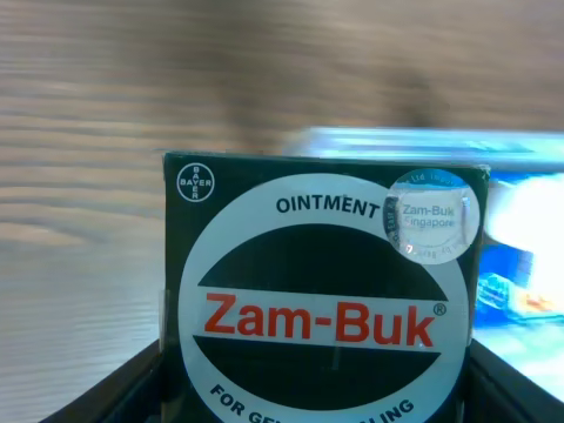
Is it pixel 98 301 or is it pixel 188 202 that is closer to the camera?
pixel 188 202

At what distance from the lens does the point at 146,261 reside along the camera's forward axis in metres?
0.240

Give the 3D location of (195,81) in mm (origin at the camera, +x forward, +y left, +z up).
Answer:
(244, 54, 82)

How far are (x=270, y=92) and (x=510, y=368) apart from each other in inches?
8.58

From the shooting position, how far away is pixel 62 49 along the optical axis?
232 mm

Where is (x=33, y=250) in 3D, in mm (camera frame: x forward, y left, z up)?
(230, 145, -23)

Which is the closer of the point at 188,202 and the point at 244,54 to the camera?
the point at 188,202

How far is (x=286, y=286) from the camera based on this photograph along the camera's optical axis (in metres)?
0.070

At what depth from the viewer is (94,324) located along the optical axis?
0.772 feet

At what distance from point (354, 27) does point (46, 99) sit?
19.9 centimetres

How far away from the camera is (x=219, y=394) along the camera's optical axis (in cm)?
7.3

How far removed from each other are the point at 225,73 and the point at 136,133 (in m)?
0.067

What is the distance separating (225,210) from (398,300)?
0.117 ft

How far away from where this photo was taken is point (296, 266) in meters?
0.070

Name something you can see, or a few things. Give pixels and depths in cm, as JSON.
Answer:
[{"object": "Zam-Buk box", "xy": [324, 293], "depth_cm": 7.0}]

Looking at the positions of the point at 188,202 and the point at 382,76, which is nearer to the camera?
the point at 188,202

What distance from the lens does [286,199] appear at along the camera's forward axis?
69 millimetres

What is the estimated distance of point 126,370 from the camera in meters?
0.073
